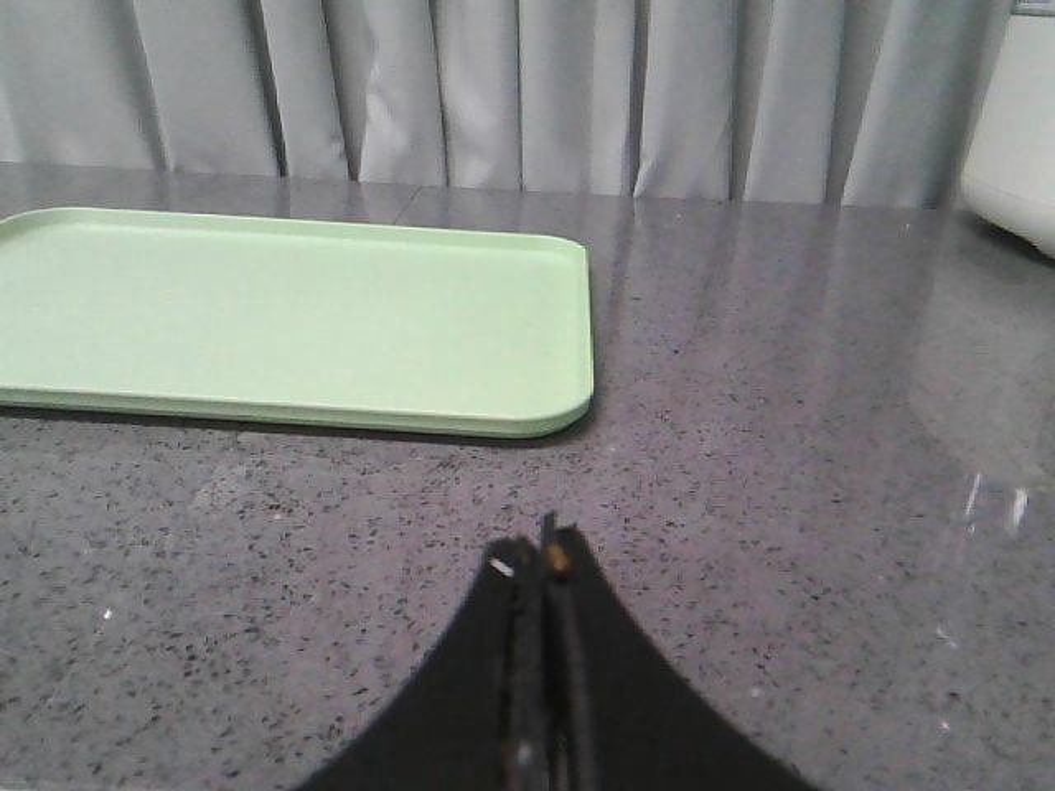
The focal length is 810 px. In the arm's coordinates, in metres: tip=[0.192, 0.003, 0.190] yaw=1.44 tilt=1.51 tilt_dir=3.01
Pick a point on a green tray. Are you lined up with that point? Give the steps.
Green tray: pixel (137, 312)
Going straight down, the gripper lands: below the picture
Error right in the picture ≈ -0.204 m
Error up in the picture ≈ 0.305 m
Picture right, in the arm's axes = (cos(yaw), sin(yaw)) = (cos(1.44), sin(1.44)) = (0.130, 0.991)
Picture up, in the arm's axes = (-sin(yaw), cos(yaw)) = (-0.991, 0.130)
Move = error right × picture right + error up × picture up = -0.204 × (0.130, 0.991) + 0.305 × (-0.991, 0.130) = (-0.329, -0.163) m
Target = tip + move = (0.192, 0.003) + (-0.329, -0.163) = (-0.137, -0.160) m
Distance to move = √((-0.329)² + (-0.163)²) = 0.367 m
Lined up (within 0.02 m)? 0.367 ≥ 0.02, so no
